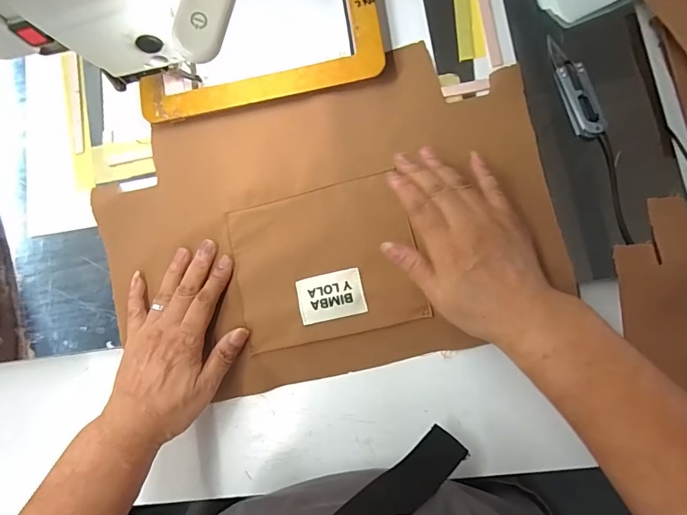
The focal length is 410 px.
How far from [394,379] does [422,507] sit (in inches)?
4.50

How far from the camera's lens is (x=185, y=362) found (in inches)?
13.72

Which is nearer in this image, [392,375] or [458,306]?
[458,306]

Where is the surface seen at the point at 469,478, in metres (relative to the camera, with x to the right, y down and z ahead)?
(0.109, 0.191, 0.352)

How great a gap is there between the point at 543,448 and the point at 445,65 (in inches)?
13.53

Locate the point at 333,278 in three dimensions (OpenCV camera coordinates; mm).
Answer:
(-9, 19, 367)

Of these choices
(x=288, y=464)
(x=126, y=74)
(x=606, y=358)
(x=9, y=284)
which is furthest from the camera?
(x=9, y=284)

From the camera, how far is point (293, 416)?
379mm

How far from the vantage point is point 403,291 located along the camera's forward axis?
0.36m

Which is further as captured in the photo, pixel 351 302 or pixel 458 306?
pixel 351 302

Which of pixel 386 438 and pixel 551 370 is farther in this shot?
pixel 386 438

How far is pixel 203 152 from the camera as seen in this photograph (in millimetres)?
400

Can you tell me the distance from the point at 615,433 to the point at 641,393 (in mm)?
30

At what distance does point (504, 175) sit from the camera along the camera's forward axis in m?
0.36

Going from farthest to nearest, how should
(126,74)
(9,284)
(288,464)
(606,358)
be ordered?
1. (9,284)
2. (288,464)
3. (126,74)
4. (606,358)

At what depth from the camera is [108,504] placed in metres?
0.29

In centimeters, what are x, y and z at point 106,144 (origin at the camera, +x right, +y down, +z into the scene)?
(-24.2, -11.6, 41.8)

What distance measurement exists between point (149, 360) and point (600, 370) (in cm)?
34.3

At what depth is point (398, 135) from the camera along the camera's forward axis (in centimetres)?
37.4

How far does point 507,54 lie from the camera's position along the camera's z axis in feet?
1.22

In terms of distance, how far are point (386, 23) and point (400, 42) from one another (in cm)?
2.4

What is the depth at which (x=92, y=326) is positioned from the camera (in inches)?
15.65

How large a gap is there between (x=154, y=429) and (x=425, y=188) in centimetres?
28.8
